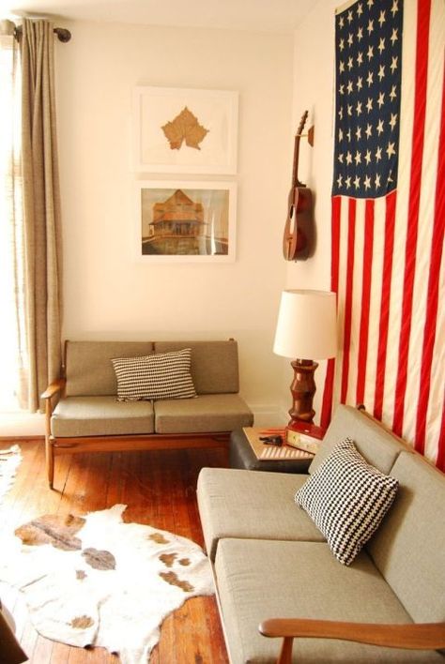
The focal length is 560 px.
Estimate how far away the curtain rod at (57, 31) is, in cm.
363.5
